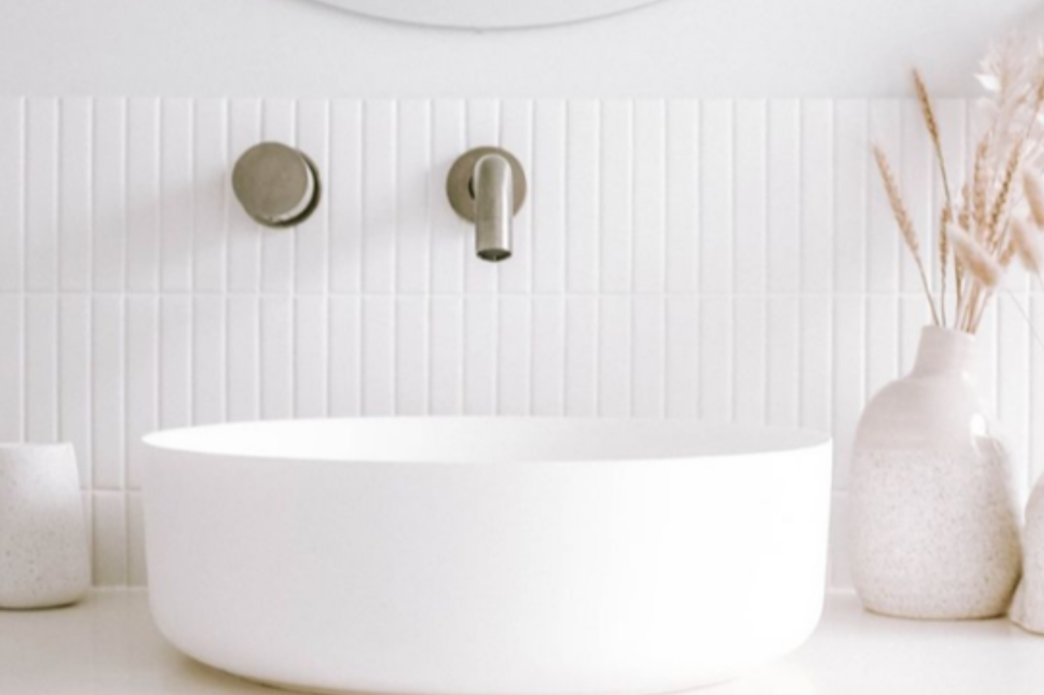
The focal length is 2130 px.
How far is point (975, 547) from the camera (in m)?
1.388
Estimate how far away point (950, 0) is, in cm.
152.3
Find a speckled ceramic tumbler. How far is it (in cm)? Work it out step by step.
Position in the image: (29, 528)
Opposite edges: (29, 444), (31, 607)
Apparent span = sqrt((31 - 29)^2 + (607 - 444)^2) = 163 px
Physical span: about 10.9 cm
Depth = focal length * physical span / apparent span = 2130 * 10.9 / 163 = 142.4 cm
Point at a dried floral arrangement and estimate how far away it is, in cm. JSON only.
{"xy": [1041, 105], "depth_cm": 142.3}
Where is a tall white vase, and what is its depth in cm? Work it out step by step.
Position in the image: (934, 491)
Opposite edges: (931, 325), (934, 614)
Apparent span = sqrt((934 - 931)^2 + (614 - 325)^2) = 289 px
Physical span: about 18.9 cm
Depth = focal length * physical span / apparent span = 2130 * 18.9 / 289 = 139.3 cm
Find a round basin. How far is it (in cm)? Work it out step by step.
Position in the image: (487, 551)
Opposite edges: (151, 551), (823, 551)
Apparent span = 823 - 151 = 672 px
Physical span: about 36.3 cm
Depth = focal length * physical span / apparent span = 2130 * 36.3 / 672 = 115.1 cm
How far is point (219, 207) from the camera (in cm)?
152.6
